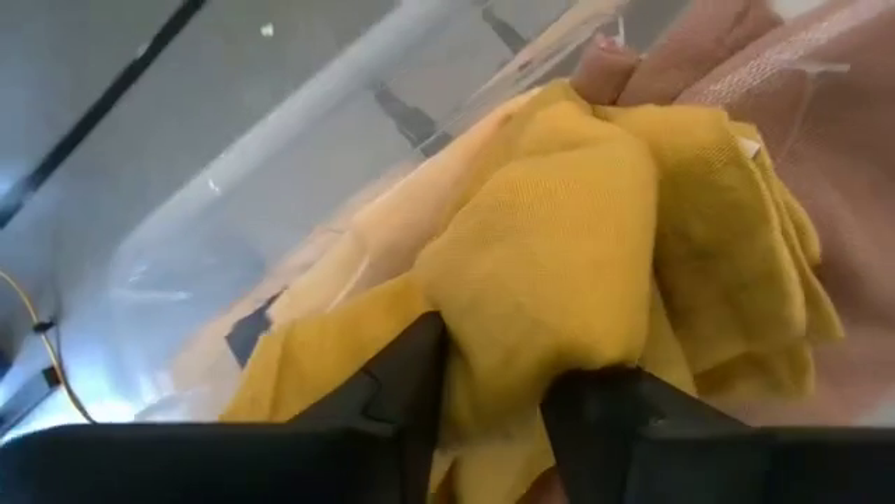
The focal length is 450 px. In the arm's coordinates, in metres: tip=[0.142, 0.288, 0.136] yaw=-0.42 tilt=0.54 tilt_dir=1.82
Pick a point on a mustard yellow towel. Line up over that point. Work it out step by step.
Mustard yellow towel: pixel (490, 356)
Spot straight below the gripper: (493, 335)
Gap right in the image ≈ 0.005 m
Gap up in the image ≈ -0.001 m
Image right, in the arm's axes = (cos(yaw), sin(yaw)) = (cos(-0.42), sin(-0.42)) = (0.913, -0.408)
Image up, in the arm's axes = (-sin(yaw), cos(yaw)) = (0.408, 0.913)
Move = gap right * image right + gap up * image up = 0.005 * (0.913, -0.408) + (-0.001) * (0.408, 0.913) = (0.004, -0.003) m
Target = tip + move = (0.142, 0.288) + (0.004, -0.003) = (0.146, 0.285) m
Distance to move = sqrt(0.004^2 + (-0.003)^2) = 0.005 m
Lined up before the move (within 0.02 m)? 0.005 < 0.02, so yes
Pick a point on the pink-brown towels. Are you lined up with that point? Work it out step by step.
Pink-brown towels: pixel (783, 70)
Spot straight below the gripper: (493, 335)
Gap right in the image ≈ 0.069 m
Gap up in the image ≈ 0.066 m
Image right, in the arm's axes = (cos(yaw), sin(yaw)) = (cos(-0.42), sin(-0.42)) = (0.913, -0.408)
Image up, in the arm's axes = (-sin(yaw), cos(yaw)) = (0.408, 0.913)
Move = gap right * image right + gap up * image up = 0.069 * (0.913, -0.408) + 0.066 * (0.408, 0.913) = (0.090, 0.032) m
Target = tip + move = (0.142, 0.288) + (0.090, 0.032) = (0.232, 0.320) m
Distance to move = sqrt(0.090^2 + 0.032^2) = 0.096 m
Lined up (within 0.02 m)? 0.096 >= 0.02, so no
